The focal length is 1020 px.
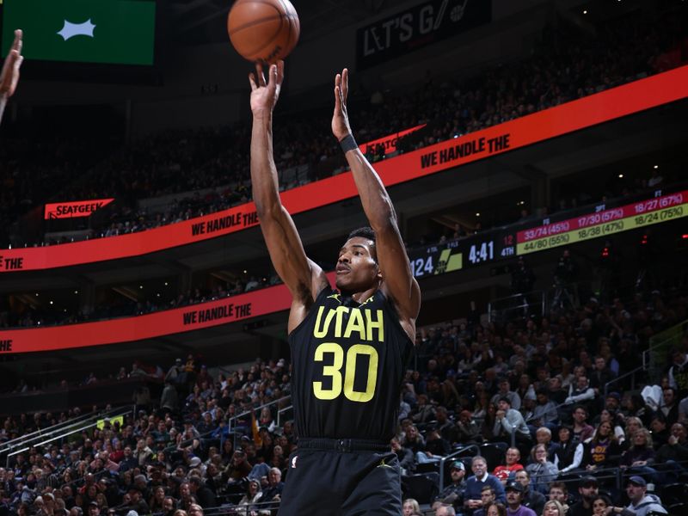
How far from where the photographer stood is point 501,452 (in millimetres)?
12594

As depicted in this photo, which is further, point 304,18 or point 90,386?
point 304,18

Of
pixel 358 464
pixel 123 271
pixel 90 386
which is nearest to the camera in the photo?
pixel 358 464

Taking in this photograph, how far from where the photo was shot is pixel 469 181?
91.0ft

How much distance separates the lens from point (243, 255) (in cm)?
3316

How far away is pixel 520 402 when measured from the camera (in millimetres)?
14156

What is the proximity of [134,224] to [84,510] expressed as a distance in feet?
56.9

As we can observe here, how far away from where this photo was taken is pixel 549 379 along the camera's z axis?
14.2 meters

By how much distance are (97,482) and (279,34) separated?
13656 millimetres

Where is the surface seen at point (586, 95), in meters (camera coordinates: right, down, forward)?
(5.38, -3.62, 22.72)

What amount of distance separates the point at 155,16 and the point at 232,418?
19469 millimetres

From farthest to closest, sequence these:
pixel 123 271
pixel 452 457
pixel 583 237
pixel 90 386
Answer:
pixel 123 271 → pixel 90 386 → pixel 583 237 → pixel 452 457

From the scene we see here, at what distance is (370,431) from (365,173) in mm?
1126

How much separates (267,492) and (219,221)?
16958 mm

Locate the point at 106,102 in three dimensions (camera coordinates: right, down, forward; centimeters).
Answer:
(-923, -602, 3966)

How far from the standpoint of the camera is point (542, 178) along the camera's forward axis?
2652 centimetres

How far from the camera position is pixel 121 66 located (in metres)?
34.9

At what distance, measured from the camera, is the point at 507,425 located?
12953 millimetres

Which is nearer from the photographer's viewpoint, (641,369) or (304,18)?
(641,369)

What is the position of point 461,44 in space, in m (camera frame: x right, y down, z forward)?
(3.70, -6.74, 32.22)

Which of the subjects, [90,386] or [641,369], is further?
[90,386]

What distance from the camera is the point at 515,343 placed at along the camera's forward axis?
17.8m

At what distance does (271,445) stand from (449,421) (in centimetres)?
319
